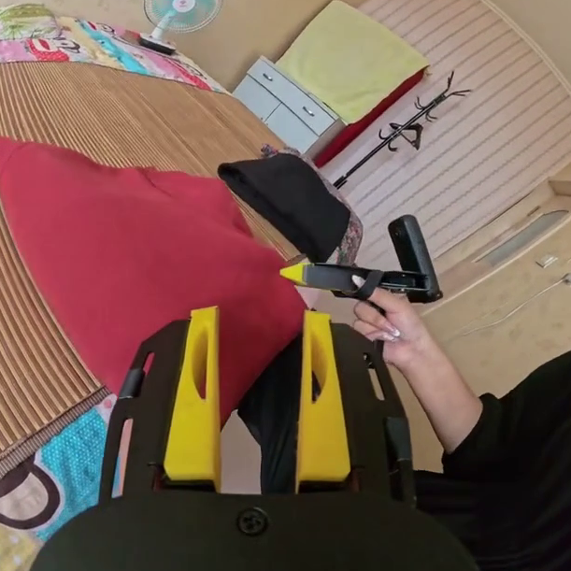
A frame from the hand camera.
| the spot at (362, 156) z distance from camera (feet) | 9.1 |
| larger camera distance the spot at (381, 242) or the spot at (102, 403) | spot at (381, 242) |
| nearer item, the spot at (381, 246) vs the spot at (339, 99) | spot at (339, 99) |
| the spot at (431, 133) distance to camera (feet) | 7.9 |
